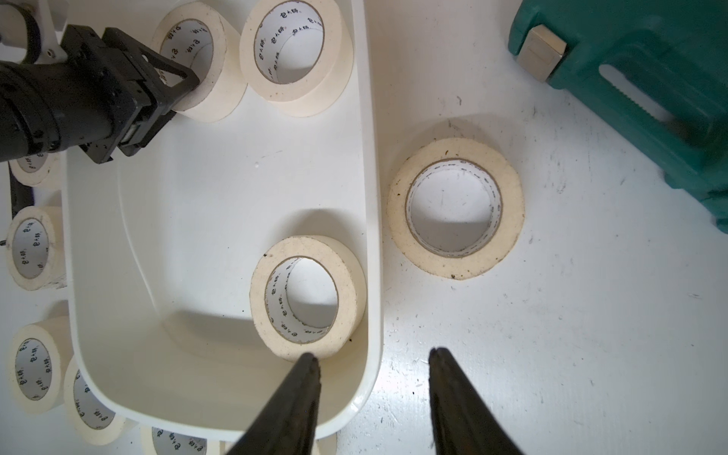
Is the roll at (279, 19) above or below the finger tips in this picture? Above
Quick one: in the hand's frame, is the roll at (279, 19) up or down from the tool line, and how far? Up: 5.9 inches
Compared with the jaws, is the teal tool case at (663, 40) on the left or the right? Right
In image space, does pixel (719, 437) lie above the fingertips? No
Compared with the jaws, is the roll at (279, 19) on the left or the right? Left
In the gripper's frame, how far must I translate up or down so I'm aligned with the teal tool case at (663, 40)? Up: 4.5 inches
